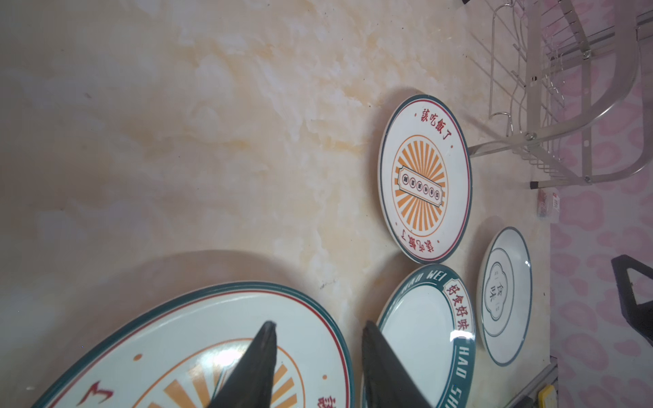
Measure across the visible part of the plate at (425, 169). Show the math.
Actual size ≈ 17.5 cm
Edge pixels: (422, 95), (427, 262)
Size in the image = sqrt((427 - 422)^2 + (262 - 95)^2) = 167 px
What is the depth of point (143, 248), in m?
0.134
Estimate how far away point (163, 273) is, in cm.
13.9
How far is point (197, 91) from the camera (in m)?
0.150
